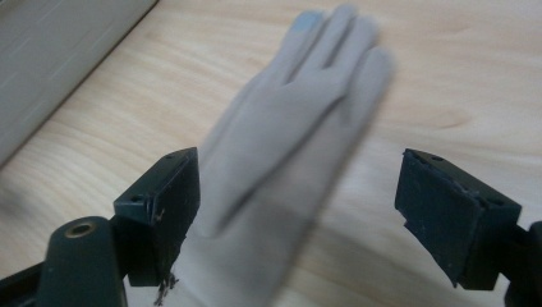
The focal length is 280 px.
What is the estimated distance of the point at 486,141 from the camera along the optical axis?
13.4cm

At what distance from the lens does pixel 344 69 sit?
0.156m

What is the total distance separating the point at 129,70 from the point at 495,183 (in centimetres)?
26.0

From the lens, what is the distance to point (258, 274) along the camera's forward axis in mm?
131

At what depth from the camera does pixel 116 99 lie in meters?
0.221

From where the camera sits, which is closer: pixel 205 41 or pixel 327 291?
pixel 327 291

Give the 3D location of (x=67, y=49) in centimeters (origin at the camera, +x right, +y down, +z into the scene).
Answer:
(-16.4, -8.4, 22.2)

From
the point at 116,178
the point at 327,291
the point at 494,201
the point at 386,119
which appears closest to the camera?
the point at 494,201

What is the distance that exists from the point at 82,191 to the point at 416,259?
20.2cm

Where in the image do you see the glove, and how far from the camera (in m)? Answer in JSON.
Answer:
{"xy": [288, 142], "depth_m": 0.144}

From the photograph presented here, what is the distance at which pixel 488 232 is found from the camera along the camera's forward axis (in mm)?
64

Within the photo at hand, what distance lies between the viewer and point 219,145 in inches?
6.76

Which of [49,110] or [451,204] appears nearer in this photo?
[451,204]

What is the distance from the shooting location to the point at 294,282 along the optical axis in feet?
0.418

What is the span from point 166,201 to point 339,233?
8.8 centimetres

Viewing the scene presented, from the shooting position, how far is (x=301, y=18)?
0.628ft

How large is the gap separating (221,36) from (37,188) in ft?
0.582

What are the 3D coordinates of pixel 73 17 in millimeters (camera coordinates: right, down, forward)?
(-155, -107, 216)
